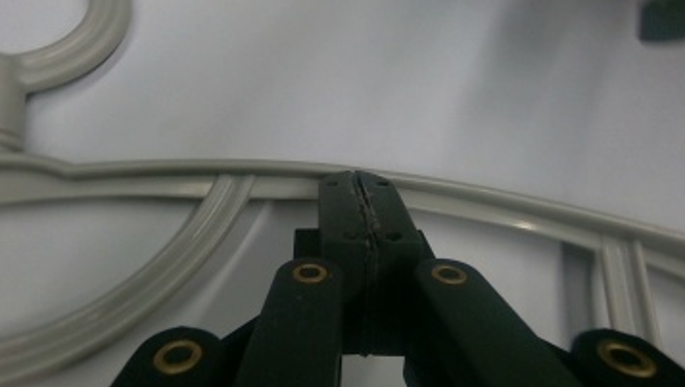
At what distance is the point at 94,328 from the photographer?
0.275 ft

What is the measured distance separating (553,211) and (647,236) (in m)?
0.027

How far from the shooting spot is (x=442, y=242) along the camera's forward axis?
0.109 m

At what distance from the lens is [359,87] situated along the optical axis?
135 mm

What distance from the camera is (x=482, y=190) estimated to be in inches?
4.25

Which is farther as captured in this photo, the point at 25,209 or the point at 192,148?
the point at 192,148

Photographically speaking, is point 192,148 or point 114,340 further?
point 192,148

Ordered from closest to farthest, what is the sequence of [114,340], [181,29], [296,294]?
[296,294] → [114,340] → [181,29]

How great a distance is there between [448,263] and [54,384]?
0.269 feet

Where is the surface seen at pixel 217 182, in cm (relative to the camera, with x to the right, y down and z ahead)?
(-3.0, -0.3, 9.8)

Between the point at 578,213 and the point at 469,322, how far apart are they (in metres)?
0.069

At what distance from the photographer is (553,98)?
148mm

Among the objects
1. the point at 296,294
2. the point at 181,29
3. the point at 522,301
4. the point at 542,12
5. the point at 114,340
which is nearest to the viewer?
the point at 296,294

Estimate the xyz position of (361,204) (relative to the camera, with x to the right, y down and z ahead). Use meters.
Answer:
(0.004, 0.002, 0.086)

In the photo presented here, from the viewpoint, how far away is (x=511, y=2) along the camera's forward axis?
0.161 meters

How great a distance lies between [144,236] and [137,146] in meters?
0.031

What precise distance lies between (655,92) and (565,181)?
58mm

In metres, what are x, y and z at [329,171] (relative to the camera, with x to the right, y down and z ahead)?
(-0.003, -0.006, 0.103)

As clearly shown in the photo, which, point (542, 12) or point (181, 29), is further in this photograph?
point (542, 12)

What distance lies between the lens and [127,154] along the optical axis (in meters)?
0.105

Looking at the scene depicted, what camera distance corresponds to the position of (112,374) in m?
0.085

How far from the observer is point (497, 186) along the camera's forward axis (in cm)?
12.9

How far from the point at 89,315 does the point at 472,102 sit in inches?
4.92
